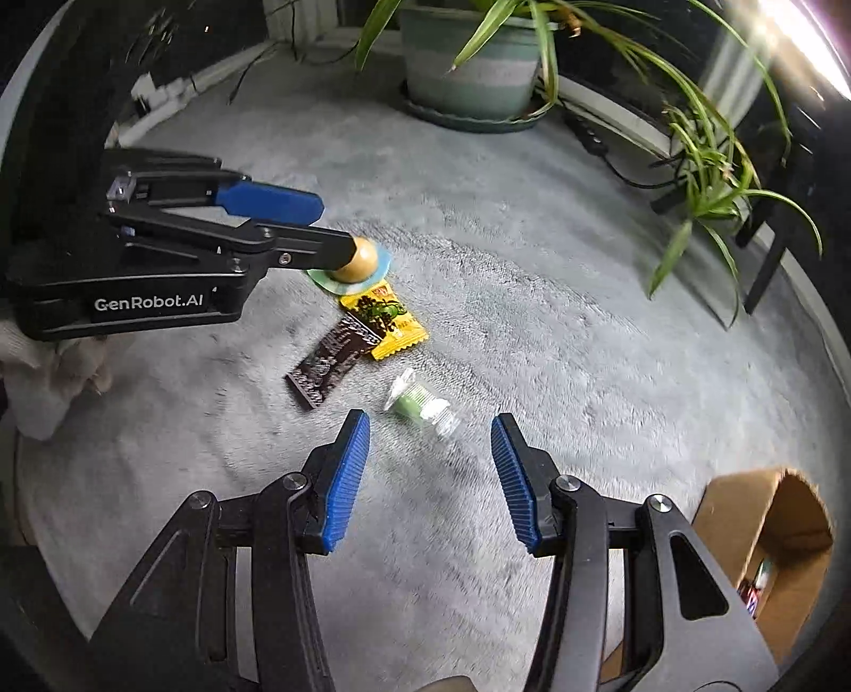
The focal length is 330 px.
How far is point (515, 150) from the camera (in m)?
0.241
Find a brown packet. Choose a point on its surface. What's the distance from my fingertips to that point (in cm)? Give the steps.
Where the fingertips would meet: at (430, 427), depth ~ 12.9 cm
Brown packet: at (314, 378), depth ~ 15.4 cm
Forward = object depth - fingertip depth = 15.4 - 12.9 = 2.5 cm
Right of the fingertips ~ -5.7 cm
Down from the fingertips ~ -1.6 cm
Straight-line distance = sqrt(forward**2 + right**2 + down**2) = sqrt(2.5**2 + (-5.7)**2 + (-1.6)**2) = 6.4 cm
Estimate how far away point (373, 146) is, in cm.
24.0
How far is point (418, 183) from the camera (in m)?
0.218
